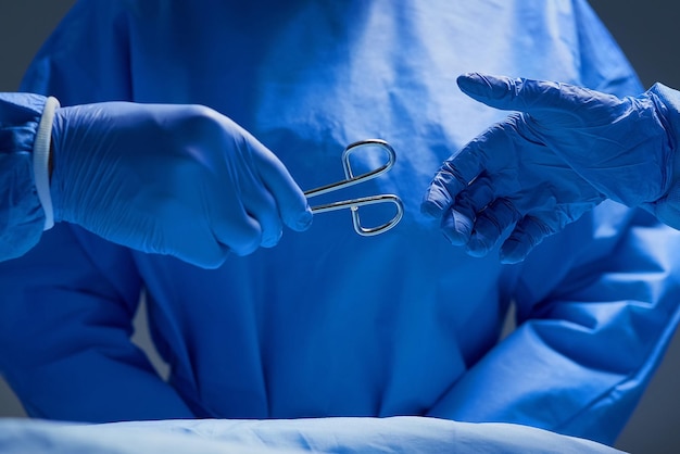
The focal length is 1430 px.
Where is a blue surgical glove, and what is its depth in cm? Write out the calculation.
Position in the image: (170, 180)
Edge pixels: (54, 152), (311, 215)
Size in pixels = sqrt((311 - 54)^2 + (215 - 152)^2) = 265 px
Actual size ≈ 15.5 cm
Distance from the camera = focal length * actual size / size in pixels = 1430 * 15.5 / 265 = 83.6 cm
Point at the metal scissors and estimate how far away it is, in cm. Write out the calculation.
Position in the image: (357, 180)
Edge pixels: (356, 231), (368, 139)
Size in pixels = sqrt((368 - 356)^2 + (231 - 139)^2) = 93 px
Actual size ≈ 5.6 cm
Distance from the camera = focal length * actual size / size in pixels = 1430 * 5.6 / 93 = 86.1 cm
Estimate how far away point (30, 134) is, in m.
0.83
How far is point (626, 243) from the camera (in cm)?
100.4
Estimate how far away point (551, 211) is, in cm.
89.3
